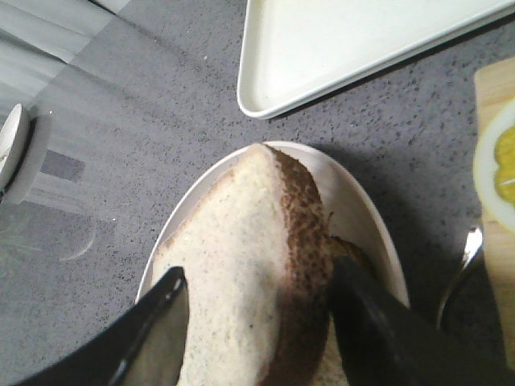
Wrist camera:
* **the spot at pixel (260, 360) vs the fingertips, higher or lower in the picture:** lower
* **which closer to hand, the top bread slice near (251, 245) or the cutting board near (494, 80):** the top bread slice
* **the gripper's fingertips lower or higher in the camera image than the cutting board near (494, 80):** lower
